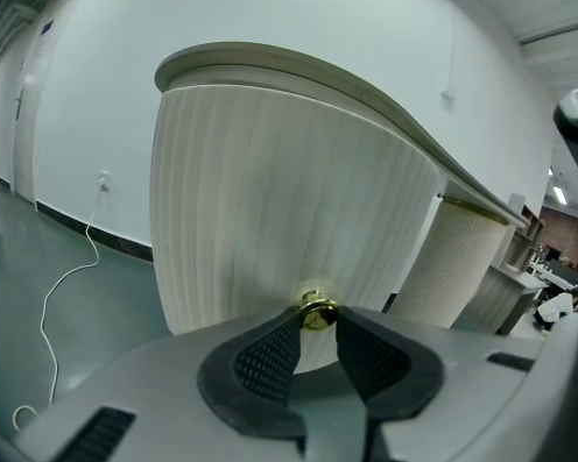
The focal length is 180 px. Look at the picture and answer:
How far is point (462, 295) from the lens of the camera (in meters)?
0.442

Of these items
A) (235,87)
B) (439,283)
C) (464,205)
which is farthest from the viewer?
(439,283)

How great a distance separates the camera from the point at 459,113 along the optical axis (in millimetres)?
569

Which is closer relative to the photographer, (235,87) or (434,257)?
(235,87)

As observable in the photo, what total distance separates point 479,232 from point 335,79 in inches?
26.15

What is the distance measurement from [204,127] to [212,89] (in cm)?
2.3

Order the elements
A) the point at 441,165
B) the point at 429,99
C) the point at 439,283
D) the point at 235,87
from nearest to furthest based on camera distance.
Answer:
the point at 235,87, the point at 441,165, the point at 439,283, the point at 429,99

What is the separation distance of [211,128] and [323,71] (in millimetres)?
101

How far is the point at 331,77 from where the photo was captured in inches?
4.46

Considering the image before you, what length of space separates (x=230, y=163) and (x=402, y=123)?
18.5 centimetres

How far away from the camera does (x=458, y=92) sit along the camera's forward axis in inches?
20.72

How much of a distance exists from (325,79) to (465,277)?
734 millimetres

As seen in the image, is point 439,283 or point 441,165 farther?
point 439,283

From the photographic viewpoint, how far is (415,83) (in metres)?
0.553

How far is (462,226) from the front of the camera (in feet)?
1.399

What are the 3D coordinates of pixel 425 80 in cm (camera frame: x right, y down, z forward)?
(65.8, -76.2, 53.8)

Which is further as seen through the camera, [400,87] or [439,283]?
[400,87]

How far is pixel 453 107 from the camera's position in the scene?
22.19 inches

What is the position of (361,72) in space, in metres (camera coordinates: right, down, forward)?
(0.301, -0.714, 0.568)

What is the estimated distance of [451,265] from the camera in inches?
18.15

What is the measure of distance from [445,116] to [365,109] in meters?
0.985

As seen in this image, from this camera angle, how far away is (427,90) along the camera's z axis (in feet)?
1.824

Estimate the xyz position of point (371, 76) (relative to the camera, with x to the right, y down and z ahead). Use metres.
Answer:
(0.348, -0.708, 0.571)
